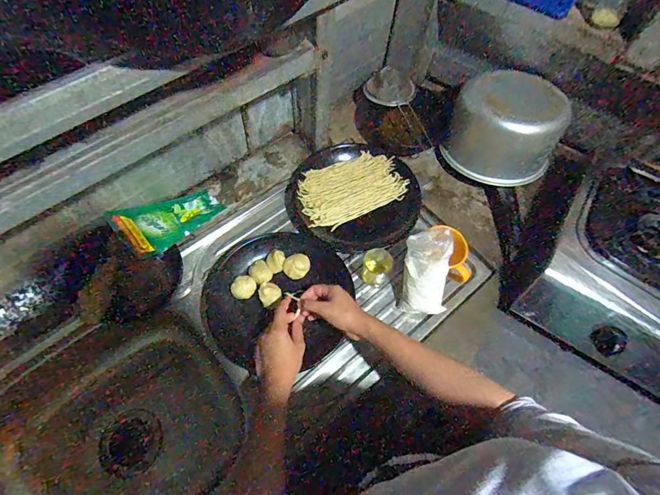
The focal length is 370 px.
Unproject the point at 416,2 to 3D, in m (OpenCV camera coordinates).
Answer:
(0.166, -0.474, 0.706)

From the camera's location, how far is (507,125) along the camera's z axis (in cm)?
69.0

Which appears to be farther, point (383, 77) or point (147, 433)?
point (383, 77)

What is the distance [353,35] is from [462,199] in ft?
1.362

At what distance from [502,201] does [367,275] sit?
312 millimetres

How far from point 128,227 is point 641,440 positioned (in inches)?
36.37

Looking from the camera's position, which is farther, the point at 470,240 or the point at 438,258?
the point at 470,240

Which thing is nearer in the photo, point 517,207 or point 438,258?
point 438,258

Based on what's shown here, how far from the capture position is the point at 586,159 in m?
0.652

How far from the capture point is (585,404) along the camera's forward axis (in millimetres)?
639

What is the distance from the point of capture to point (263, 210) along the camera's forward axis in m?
0.746

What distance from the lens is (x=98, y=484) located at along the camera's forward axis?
1.976ft

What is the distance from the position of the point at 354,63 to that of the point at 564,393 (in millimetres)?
766

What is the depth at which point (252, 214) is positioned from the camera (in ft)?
2.432

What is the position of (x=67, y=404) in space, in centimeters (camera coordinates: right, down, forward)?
(-44.7, 26.8, 62.3)

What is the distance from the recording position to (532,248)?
0.667m

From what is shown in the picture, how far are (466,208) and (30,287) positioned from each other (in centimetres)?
80.7

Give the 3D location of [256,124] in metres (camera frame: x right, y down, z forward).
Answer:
(-0.145, -0.244, 0.728)

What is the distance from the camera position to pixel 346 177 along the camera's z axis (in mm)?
771

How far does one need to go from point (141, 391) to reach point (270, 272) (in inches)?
12.14

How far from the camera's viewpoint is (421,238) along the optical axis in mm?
623
